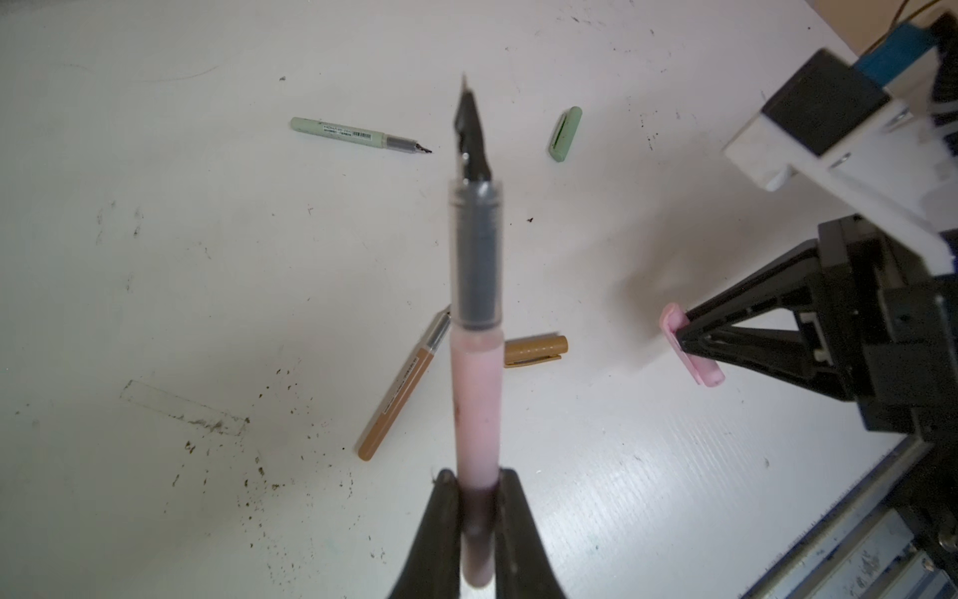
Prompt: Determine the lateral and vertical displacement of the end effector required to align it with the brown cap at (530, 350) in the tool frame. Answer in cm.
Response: right by 4.0, down by 5.9

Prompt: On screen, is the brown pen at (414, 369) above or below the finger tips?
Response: above

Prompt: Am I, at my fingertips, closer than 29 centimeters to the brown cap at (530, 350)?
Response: yep

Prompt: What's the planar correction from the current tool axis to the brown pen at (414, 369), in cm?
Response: left by 4.6, down by 6.4

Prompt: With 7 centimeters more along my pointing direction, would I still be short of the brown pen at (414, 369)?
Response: yep

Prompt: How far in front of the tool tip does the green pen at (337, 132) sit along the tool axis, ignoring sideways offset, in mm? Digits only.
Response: 257

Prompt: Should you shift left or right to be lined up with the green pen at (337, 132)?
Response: left

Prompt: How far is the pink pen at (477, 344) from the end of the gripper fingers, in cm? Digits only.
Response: 4.7

